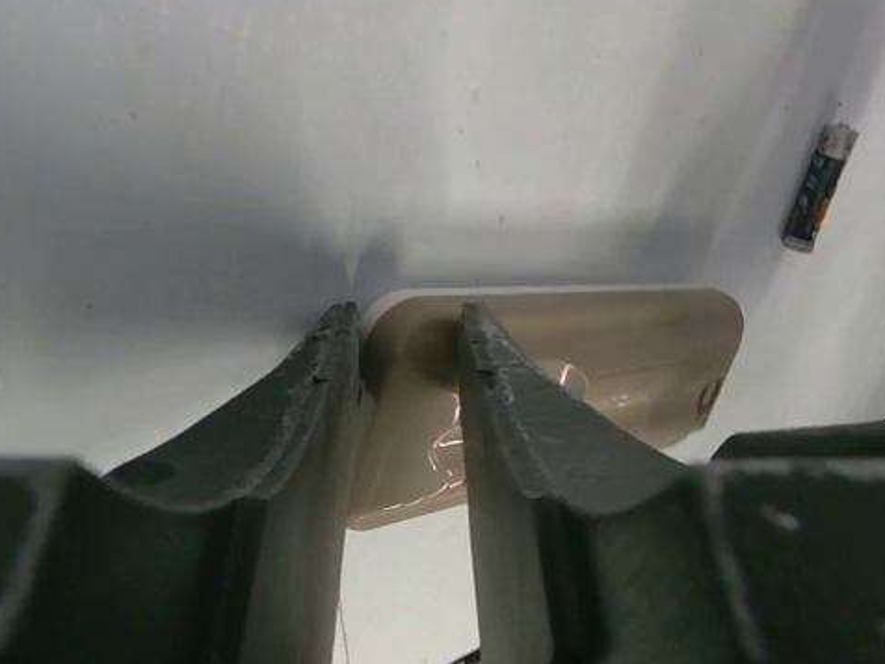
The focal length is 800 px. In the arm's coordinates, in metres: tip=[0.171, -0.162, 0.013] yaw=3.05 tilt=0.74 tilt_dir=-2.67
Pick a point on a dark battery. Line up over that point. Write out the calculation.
Dark battery: pixel (837, 140)
Spot straight below the gripper: (404, 322)
Gap right in the picture ~ 0.176 m
Gap up in the picture ~ -0.010 m (measured in the arm's xy plane; from this camera angle, the point appears above the landing spot)
Picture right, in the arm's axes = (cos(yaw), sin(yaw)) = (cos(3.05), sin(3.05)) = (-0.996, 0.091)
Picture up, in the arm's axes = (-sin(yaw), cos(yaw)) = (-0.091, -0.996)
Move = gap right * picture right + gap up * picture up = 0.176 * (-0.996, 0.091) + (-0.010) * (-0.091, -0.996) = (-0.174, 0.026) m
Goal = tip + move = (0.171, -0.162) + (-0.174, 0.026) = (-0.003, -0.136) m
Distance to move = sqrt((-0.174)**2 + 0.026**2) = 0.176 m
Already lined up (within 0.02 m)? 0.176 >= 0.02, so no
